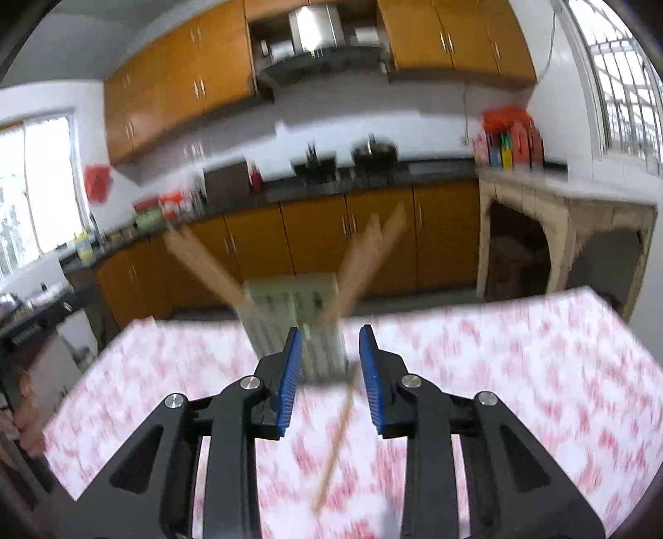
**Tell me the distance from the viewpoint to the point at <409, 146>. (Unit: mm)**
The depth is 1704 millimetres.

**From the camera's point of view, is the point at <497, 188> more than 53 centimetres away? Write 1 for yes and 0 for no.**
1

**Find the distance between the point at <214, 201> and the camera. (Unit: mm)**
Around 1967 millimetres.

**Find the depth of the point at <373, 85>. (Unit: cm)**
I'd estimate 153 centimetres.

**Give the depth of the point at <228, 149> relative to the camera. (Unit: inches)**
Looks like 72 inches.

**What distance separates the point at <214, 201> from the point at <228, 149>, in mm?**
Straight line: 462 millimetres.

